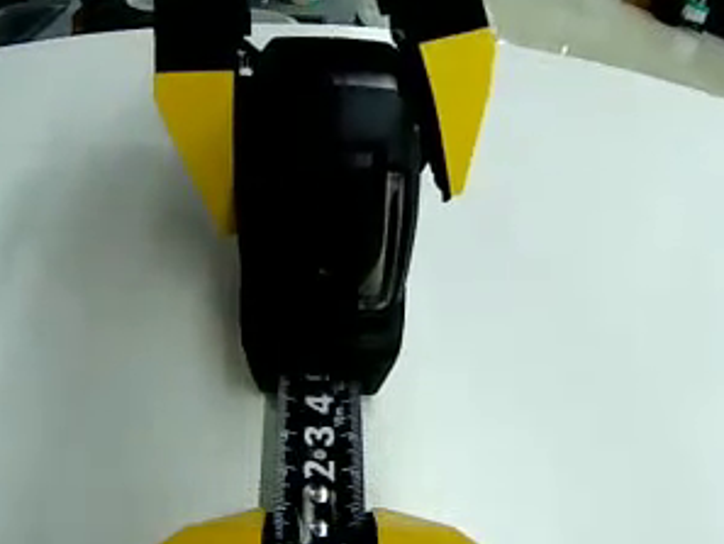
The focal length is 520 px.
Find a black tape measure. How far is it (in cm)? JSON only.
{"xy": [322, 508], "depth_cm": 11.8}
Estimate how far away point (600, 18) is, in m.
2.965
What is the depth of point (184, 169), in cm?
22.3
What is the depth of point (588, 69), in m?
0.345
